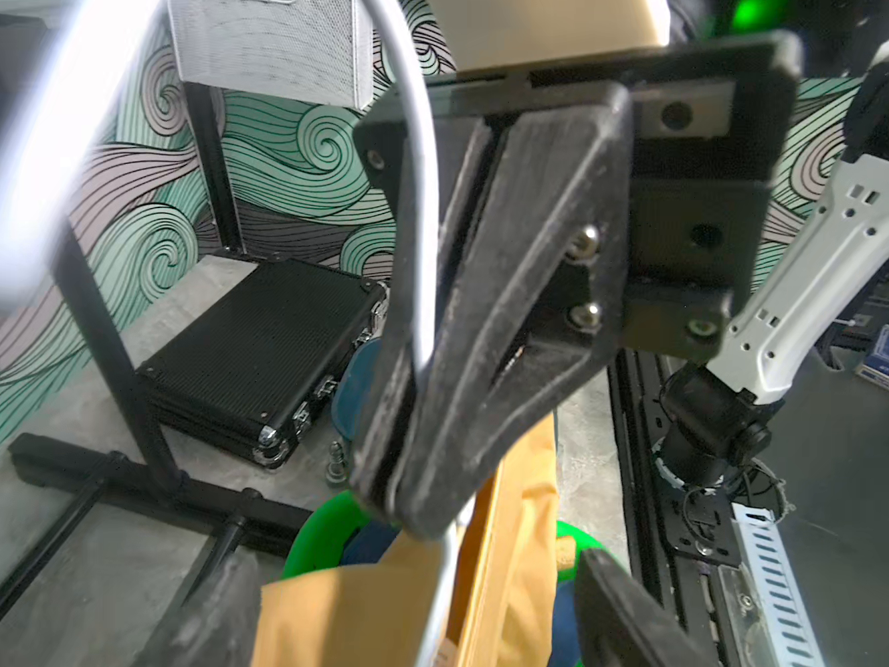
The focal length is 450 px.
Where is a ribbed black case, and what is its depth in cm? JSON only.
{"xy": [239, 383], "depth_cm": 51.8}
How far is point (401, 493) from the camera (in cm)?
7.7
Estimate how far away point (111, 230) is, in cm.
64.4
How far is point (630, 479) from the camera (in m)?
0.517
